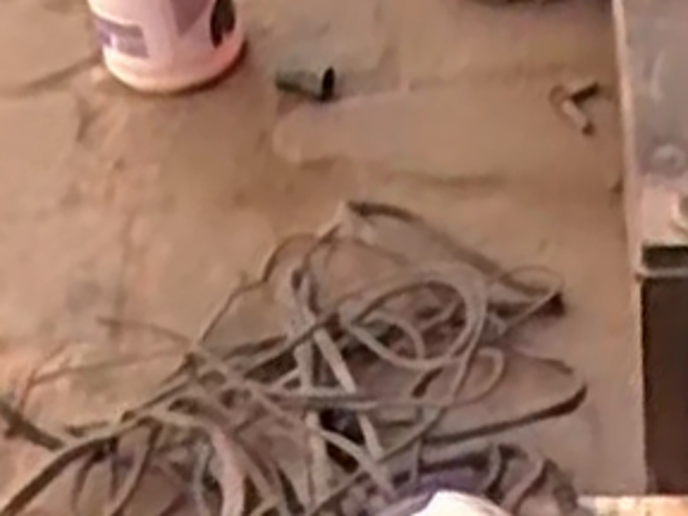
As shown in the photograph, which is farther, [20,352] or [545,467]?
[20,352]

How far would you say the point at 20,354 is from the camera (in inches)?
38.57

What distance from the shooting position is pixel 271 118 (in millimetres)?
1072

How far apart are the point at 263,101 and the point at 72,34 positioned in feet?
0.450

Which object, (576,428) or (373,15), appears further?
(373,15)

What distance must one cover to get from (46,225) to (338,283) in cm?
19.1

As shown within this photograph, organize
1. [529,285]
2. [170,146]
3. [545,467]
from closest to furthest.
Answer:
[545,467] < [529,285] < [170,146]

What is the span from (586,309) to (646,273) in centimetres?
17.0

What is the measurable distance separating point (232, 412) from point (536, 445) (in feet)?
0.524

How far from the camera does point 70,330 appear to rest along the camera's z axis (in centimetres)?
98.4

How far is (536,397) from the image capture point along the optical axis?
90.7 cm

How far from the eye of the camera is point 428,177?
1027 mm

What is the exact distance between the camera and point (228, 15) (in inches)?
41.75

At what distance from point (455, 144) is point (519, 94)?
0.049 meters

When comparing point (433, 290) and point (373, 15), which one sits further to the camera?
point (373, 15)

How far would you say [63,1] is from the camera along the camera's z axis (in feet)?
3.727

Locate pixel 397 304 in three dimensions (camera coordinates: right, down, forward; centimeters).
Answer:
(3.0, 2.6, 94.3)

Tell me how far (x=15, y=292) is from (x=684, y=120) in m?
0.428

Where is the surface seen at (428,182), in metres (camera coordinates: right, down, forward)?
(0.051, -0.045, 1.025)

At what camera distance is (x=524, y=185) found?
38.97 inches

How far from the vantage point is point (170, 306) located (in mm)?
988

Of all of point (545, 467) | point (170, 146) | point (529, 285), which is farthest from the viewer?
point (170, 146)

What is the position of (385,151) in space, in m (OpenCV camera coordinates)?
(0.026, -0.065, 1.044)
